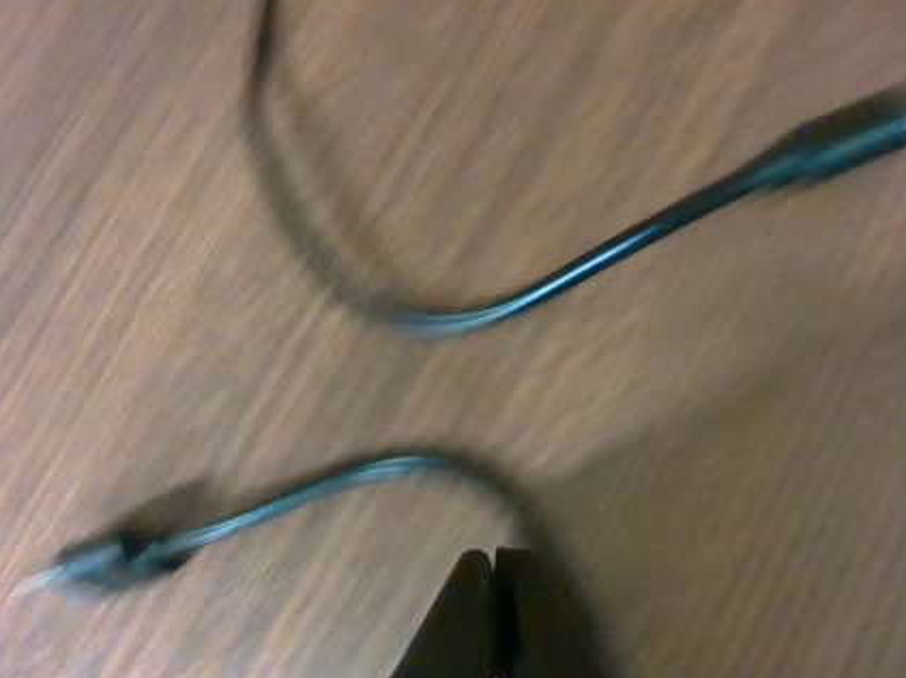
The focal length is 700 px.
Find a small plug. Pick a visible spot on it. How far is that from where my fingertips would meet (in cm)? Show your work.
Where the fingertips would meet: pixel (504, 584), depth ≈ 9.5 cm
Small plug: pixel (99, 567), depth ≈ 12.9 cm
Forward = object depth − fingertip depth = 12.9 − 9.5 = 3.4 cm
Right of the fingertips ≈ -7.6 cm
Down from the fingertips ≈ 1.0 cm
Straight-line distance = √(forward² + right² + down²) = √(3.4² + (-7.6)² + 1.0²) = 8.4 cm
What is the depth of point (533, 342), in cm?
10.6
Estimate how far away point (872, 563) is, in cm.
8.0
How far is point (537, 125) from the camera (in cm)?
11.7
